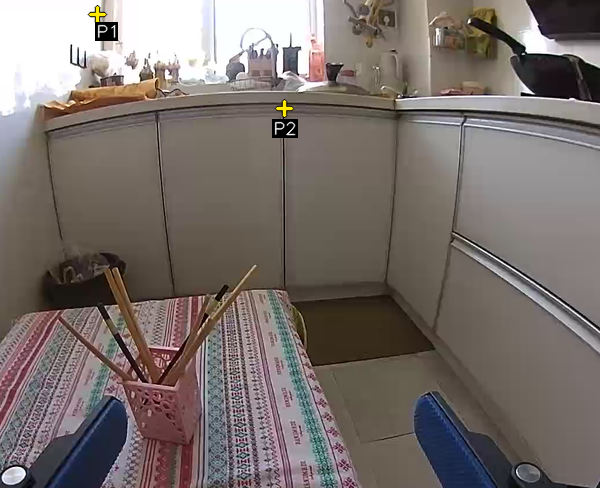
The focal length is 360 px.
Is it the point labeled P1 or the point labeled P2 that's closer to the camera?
point labeled P2
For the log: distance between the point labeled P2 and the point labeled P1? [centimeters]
117.8
